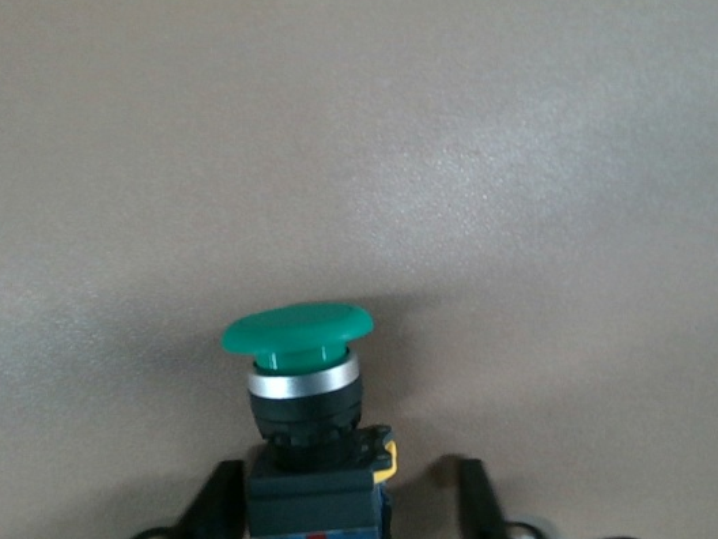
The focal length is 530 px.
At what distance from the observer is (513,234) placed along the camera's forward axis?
14.9cm

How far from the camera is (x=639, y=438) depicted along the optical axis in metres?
0.148

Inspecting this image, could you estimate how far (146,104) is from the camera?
15.4 cm

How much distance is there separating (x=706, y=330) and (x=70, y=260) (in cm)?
18.6

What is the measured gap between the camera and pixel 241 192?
15.3cm

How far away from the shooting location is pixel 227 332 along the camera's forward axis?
0.134m

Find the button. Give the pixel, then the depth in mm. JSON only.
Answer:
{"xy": [303, 396], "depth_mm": 129}

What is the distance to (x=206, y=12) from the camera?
0.152 metres

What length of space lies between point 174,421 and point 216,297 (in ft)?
0.128

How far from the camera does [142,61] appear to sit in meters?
0.153

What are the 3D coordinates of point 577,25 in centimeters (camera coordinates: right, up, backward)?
(6.1, 6.8, -14.6)

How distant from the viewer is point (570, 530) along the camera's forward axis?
15.0cm

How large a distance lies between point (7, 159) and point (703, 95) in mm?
199

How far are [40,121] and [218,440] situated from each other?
0.105m

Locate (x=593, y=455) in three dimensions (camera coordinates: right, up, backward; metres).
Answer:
(0.069, -0.055, -0.149)
